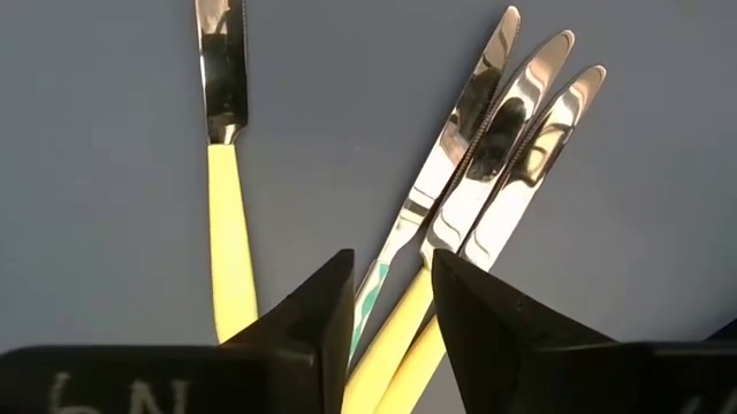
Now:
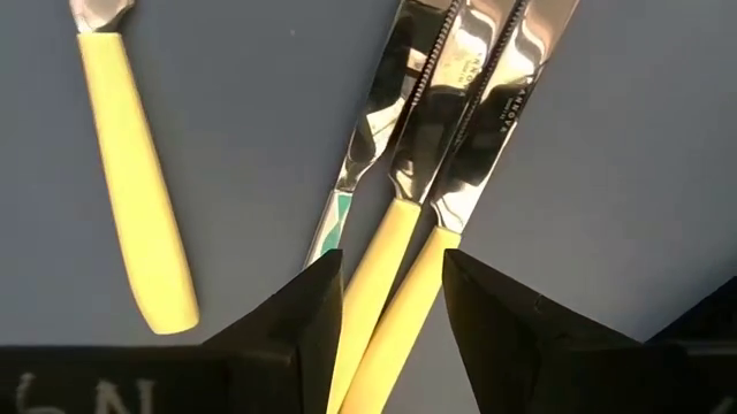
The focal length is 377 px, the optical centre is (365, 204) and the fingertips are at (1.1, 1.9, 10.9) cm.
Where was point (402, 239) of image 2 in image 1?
[424, 302]
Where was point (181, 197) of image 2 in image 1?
[263, 269]
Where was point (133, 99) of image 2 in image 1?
[237, 190]
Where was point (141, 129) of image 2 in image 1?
[239, 211]
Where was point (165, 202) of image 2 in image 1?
[249, 264]
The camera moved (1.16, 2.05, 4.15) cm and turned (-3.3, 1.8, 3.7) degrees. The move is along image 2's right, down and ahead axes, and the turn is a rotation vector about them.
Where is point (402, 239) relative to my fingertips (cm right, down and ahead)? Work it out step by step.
In image 1: (424, 302)
Lens distortion: small
Corrected for the turn = (424, 302) rotated by (3.3, -1.8, -3.7) degrees = (417, 275)
Parallax in y = 275 - 239 = 36 px
Pixels from centre = 275 - 204 = 71 px
Depth = (focal length · move down - pixels from centre · move ahead) / parallax = (377 · 2.05 - 71 · 4.15) / 36 = (772.85 - 294.65) / 36 = 478.2 / 36 = 13.3 cm
Right of the camera = (x - centre x) · depth / focal length = (402 - 365) · 13.3 / 377 = 1.3 cm
Down from the camera = (y - centre y) · depth / focal length = (239 - 204) · 13.3 / 377 = 1.2 cm
Offset = (right, down, depth) - fingertips = (1.3, 1.2, 13.3) - (1.1, 1.9, 10.9) = (0.2, -0.7, 2.4) cm
Between the fingers? no
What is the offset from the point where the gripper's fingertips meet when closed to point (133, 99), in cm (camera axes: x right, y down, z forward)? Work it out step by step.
In image 1: (237, 190)
Lens distortion: small
Corrected for the turn = (237, 190) rotated by (3.3, -1.8, -3.7) degrees = (222, 177)
Parallax in x = 222 - 133 = 89 px
Pixels from centre = 222 - 365 = -143 px
Depth = (focal length · move right - pixels from centre · move ahead) / parallax = (377 · 1.16 - (-143) · 4.15) / 89 = (437.32 - (-593.45)) / 89 = 1030.77 / 89 = 11.6 cm
Right of the camera = (x - centre x) · depth / focal length = (133 - 365) · 11.6 / 377 = -7.1 cm
Down from the camera = (y - centre y) · depth / focal length = (99 - 204) · 11.6 / 377 = -3.2 cm
Offset = (right, down, depth) - fingertips = (-7.1, -3.2, 11.6) - (1.1, 1.9, 10.9) = (-8.2, -5.1, 0.7) cm
Between the fingers? no
